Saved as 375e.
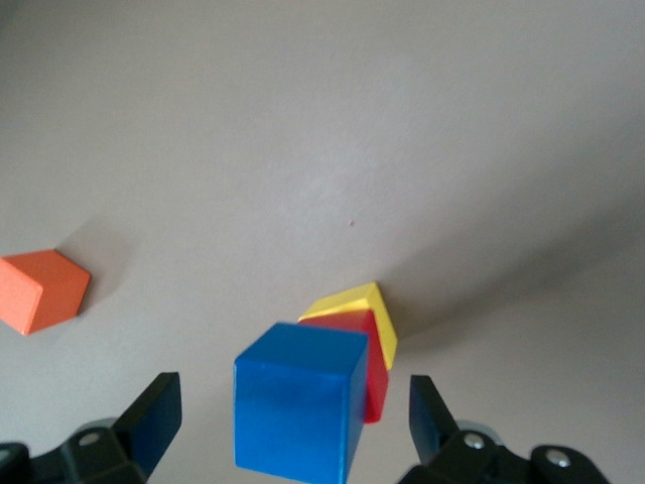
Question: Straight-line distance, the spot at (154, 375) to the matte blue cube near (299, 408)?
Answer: 26.1 cm.

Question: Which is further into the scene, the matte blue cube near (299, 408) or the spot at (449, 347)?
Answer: The spot at (449, 347).

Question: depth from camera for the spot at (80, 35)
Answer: 32.8 cm.

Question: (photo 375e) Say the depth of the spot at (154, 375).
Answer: 35.6 cm.

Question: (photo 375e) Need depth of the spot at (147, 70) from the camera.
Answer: 31.6 cm.

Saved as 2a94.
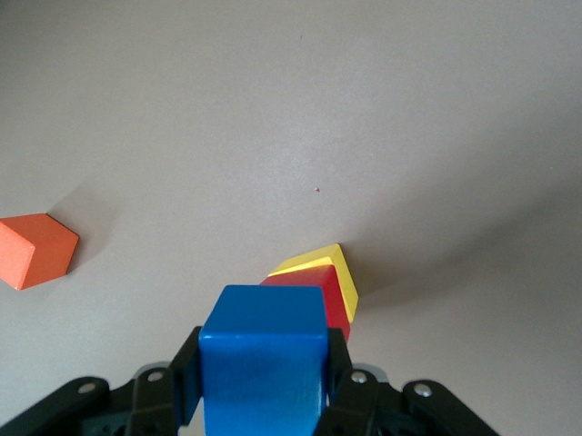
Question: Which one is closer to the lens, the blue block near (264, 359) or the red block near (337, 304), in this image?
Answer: The blue block.

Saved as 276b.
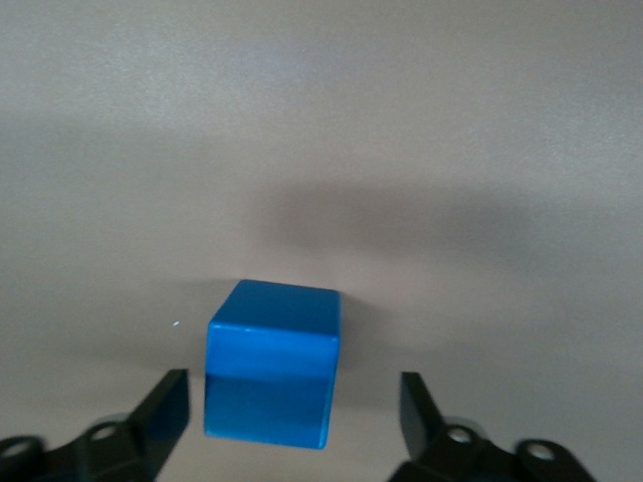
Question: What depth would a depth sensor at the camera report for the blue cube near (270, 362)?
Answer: 14.0 cm.

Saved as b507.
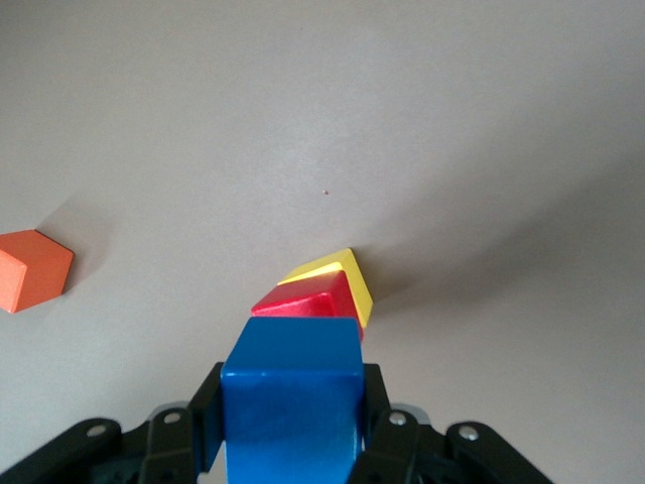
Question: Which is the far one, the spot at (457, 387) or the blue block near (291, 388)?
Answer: The spot at (457, 387).

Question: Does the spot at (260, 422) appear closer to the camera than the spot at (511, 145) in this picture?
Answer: Yes.

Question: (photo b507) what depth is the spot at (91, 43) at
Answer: 32.0 cm.

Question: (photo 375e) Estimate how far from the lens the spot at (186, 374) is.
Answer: 34.7 cm.

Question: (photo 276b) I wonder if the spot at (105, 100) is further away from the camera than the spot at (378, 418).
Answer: No.

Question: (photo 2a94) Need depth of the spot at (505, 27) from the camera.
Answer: 23.7 cm.

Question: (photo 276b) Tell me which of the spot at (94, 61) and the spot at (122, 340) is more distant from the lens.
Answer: The spot at (122, 340).

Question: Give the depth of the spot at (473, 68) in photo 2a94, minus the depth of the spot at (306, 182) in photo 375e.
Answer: -4.9 cm.

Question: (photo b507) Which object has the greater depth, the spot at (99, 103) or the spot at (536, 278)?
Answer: The spot at (99, 103).

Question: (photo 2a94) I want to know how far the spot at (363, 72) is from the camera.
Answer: 26.5 cm.

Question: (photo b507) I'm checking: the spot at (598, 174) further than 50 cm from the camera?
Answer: No.

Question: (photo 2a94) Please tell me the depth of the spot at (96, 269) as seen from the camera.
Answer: 35.5 cm.

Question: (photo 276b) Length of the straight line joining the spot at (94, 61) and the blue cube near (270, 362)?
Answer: 14.4 cm.

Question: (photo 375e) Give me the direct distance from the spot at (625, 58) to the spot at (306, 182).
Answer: 21.6 cm.

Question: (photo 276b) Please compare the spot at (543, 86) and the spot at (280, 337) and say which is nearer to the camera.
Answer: The spot at (280, 337).

